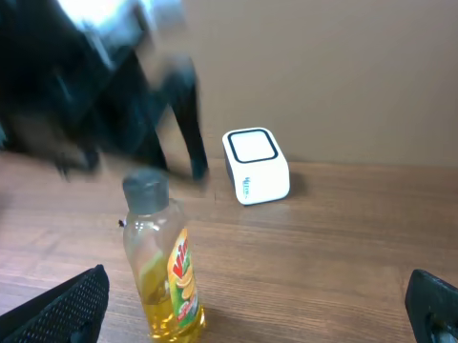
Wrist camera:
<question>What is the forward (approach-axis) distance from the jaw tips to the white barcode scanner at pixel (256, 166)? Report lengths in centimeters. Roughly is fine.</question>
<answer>37 cm</answer>
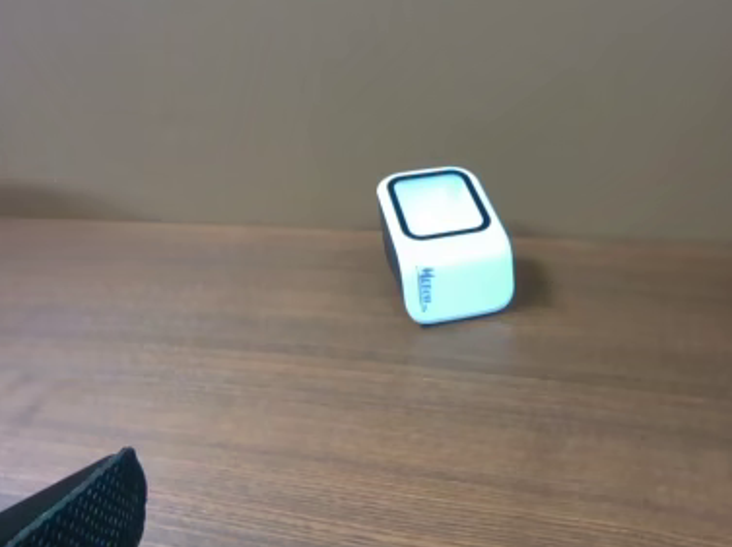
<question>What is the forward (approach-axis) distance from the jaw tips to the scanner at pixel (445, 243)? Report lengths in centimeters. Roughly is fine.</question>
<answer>37 cm</answer>
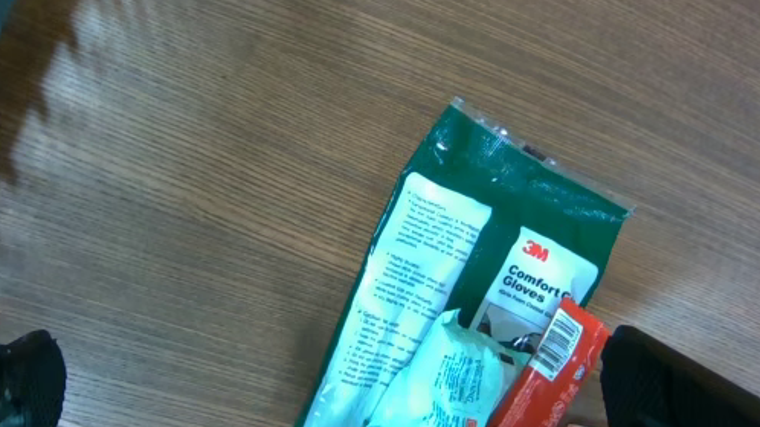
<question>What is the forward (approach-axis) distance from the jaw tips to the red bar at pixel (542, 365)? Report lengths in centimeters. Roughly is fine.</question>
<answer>11 cm</answer>
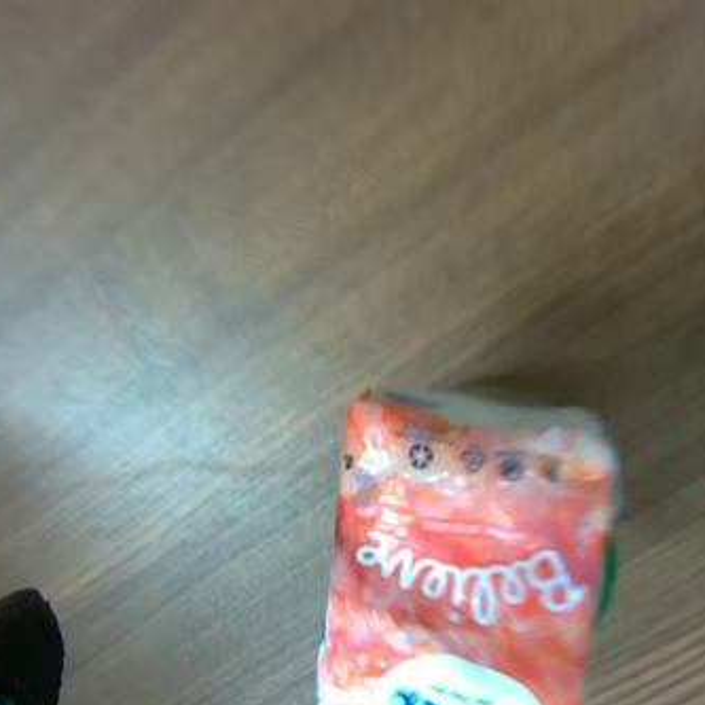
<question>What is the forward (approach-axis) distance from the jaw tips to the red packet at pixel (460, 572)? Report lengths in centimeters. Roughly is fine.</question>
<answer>3 cm</answer>
